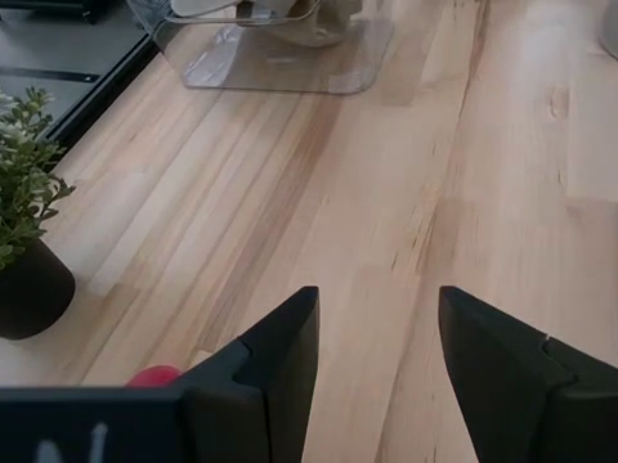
point (89, 62) depth (from camera) (cm) = 249.8
farther target (point (282, 389), point (156, 192)) = point (156, 192)
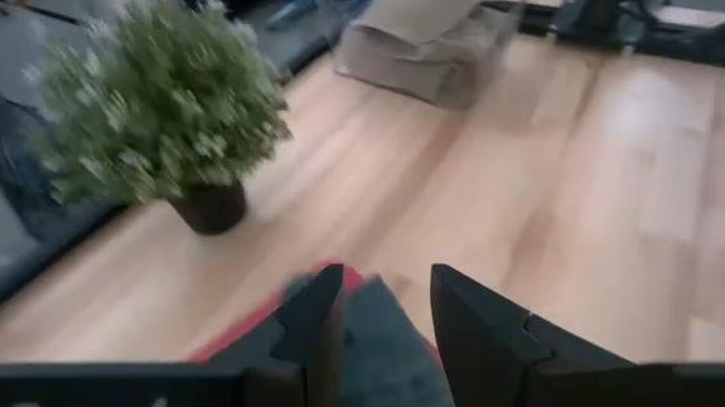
point (491, 145) depth (from camera) (cm) = 49.4
farther target (point (622, 354), point (477, 81)) = point (477, 81)
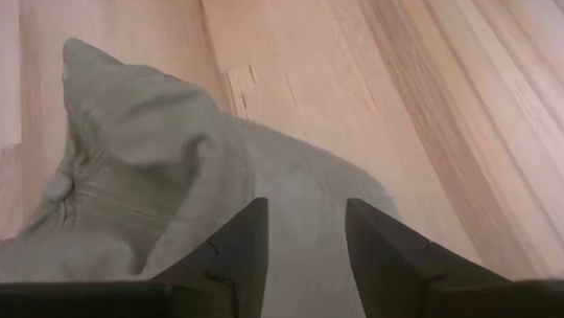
point (268, 107) depth (from camera) (cm) = 22.8
farther target (point (420, 259), point (474, 21)) = point (474, 21)
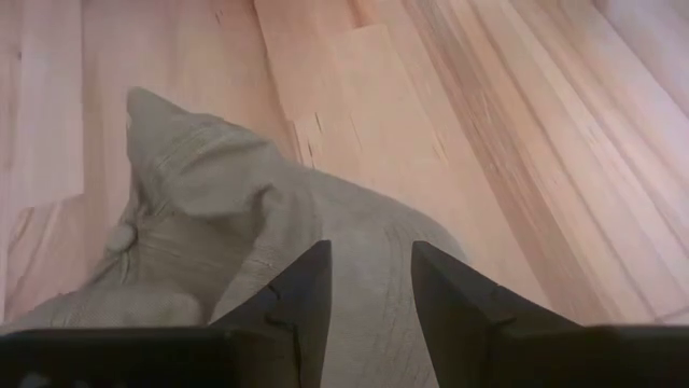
point (85, 177) depth (from camera) (cm) = 23.0
farther target (point (298, 285), point (31, 120)) = point (31, 120)
